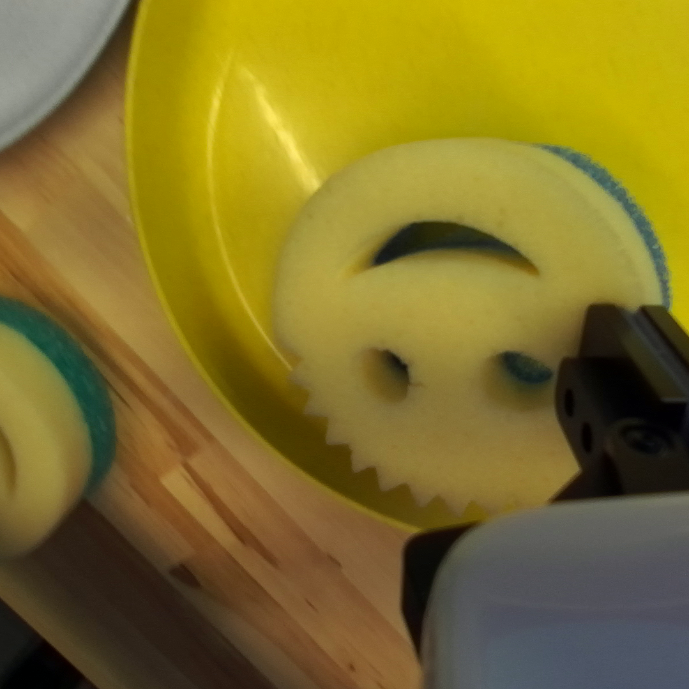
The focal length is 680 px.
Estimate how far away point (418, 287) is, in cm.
16.2
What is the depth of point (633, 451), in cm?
10.9
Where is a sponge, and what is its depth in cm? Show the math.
Position in the image: (465, 237)
Edges: (367, 467), (546, 146)
Apparent span = sqrt((546 - 367)**2 + (467 - 146)**2) = 368 px
Real span ~ 9.5 cm
Depth = focal length * real span / apparent span = 680 * 9.5 / 368 = 17.6 cm
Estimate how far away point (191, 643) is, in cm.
31.5
